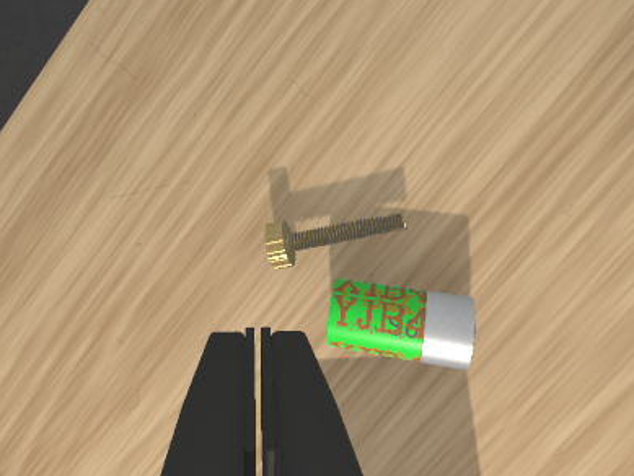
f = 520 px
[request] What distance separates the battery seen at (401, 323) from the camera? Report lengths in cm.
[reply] Approximately 19.2cm.
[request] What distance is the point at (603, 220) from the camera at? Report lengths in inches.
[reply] About 8.0in from the camera.
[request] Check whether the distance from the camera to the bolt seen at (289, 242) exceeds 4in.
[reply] Yes
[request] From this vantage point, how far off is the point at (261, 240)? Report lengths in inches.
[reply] Maybe 8.9in.
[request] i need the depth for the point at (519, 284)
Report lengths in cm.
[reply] Roughly 21.0cm from the viewpoint.
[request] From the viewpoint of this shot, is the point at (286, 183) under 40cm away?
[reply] Yes
